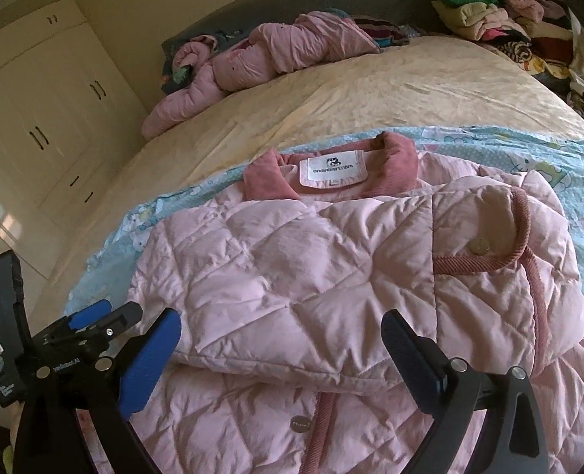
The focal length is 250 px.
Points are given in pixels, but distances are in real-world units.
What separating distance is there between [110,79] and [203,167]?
95.72 inches

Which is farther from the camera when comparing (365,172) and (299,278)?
(365,172)

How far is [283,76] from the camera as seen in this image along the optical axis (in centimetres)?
99.3

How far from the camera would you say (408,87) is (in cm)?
50.8

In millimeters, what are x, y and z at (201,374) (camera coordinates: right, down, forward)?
(-84, 130, 198)

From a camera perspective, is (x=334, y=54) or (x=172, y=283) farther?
(x=334, y=54)

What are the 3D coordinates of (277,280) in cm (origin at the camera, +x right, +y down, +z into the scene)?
(-1.1, 3.3, 18.8)

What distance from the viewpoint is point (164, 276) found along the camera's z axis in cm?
24.7

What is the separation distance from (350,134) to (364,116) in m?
0.120

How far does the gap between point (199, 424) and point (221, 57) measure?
1451 mm

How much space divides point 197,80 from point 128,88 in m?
1.667

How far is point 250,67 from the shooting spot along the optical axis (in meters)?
0.991

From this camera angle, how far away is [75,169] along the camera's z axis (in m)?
1.466

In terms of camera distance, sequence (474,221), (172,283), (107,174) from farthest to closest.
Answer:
(107,174) → (172,283) → (474,221)

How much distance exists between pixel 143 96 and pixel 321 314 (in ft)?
9.562

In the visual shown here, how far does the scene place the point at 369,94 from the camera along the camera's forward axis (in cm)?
53.3

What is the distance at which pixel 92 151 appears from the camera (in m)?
1.611

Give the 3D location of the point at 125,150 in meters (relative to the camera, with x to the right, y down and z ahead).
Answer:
(-1.642, -0.883, 1.970)

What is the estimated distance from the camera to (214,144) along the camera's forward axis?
675mm

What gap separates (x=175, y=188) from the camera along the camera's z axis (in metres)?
0.578

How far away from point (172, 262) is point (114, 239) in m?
0.424

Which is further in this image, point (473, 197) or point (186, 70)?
point (186, 70)

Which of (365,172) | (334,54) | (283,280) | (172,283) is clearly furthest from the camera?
(334,54)
